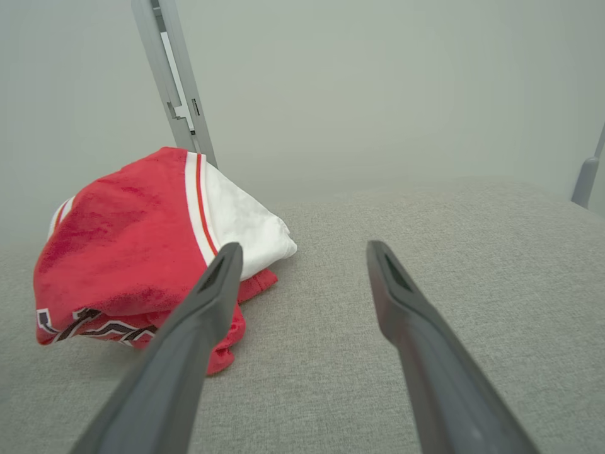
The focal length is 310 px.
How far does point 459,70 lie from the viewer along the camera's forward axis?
66.7 cm

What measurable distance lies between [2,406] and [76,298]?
0.434 feet

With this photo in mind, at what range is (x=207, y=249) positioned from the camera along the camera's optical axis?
230 millimetres

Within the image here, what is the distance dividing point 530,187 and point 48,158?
0.96 meters

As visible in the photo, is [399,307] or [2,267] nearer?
[399,307]

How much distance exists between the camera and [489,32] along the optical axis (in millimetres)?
634

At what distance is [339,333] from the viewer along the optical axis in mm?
240

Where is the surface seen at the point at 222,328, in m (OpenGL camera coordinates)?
(-0.022, -0.028, -0.086)

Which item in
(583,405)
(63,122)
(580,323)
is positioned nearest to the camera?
(583,405)

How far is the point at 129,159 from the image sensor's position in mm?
712

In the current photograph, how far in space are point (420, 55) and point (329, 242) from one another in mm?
525

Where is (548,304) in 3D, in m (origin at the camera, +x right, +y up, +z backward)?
(0.194, -0.061, -0.246)

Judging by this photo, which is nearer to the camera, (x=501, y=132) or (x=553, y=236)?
(x=553, y=236)

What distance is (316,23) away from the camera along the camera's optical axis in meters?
0.61

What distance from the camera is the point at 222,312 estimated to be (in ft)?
0.28

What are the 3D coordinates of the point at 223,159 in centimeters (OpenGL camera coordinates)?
(-18.7, 15.9, -72.9)

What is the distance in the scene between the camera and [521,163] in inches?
30.67

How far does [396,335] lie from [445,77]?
2.429ft

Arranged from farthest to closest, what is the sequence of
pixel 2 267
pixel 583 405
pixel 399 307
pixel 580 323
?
1. pixel 2 267
2. pixel 580 323
3. pixel 583 405
4. pixel 399 307

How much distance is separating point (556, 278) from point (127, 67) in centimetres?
77.8

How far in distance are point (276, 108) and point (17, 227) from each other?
0.75 meters

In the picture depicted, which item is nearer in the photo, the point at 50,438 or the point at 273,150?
the point at 50,438

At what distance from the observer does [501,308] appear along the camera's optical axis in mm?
247
